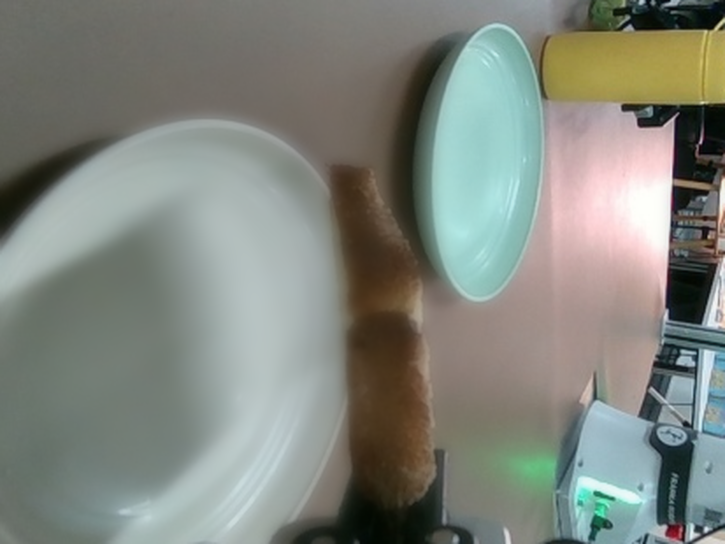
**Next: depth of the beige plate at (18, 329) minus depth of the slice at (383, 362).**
0.091 m

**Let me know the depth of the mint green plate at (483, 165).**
0.521 m

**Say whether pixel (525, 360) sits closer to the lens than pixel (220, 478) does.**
Nope

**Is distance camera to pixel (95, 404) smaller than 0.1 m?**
Nope

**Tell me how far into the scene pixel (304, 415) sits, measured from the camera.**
0.353 m

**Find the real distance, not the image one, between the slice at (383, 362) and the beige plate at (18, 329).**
0.145 m

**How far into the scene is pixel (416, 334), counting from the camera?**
0.144 m

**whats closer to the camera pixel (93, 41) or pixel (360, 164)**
Pixel (93, 41)

